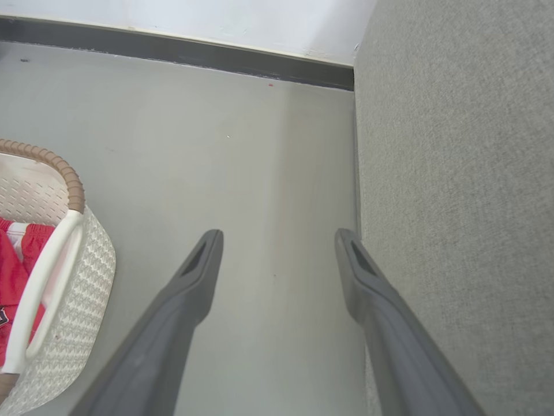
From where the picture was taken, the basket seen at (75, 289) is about 24 centimeters away.
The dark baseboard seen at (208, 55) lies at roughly 54 centimeters from the camera.
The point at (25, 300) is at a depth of 18 centimeters.
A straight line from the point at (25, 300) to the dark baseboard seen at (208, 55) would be 50 centimeters long.
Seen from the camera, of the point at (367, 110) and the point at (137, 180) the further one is the point at (137, 180).
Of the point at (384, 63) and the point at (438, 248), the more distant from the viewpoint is the point at (384, 63).
